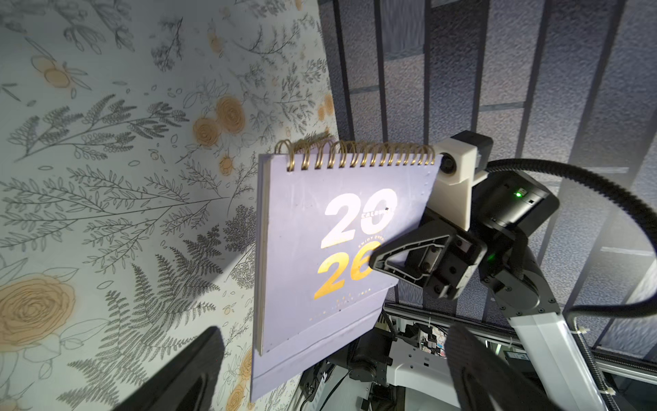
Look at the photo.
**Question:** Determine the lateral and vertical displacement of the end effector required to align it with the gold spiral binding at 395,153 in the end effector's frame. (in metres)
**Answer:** 0.045 m to the right, then 0.045 m up

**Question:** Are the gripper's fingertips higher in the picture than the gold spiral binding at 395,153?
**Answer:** no

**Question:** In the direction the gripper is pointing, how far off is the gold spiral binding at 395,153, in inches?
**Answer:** 3.9 in

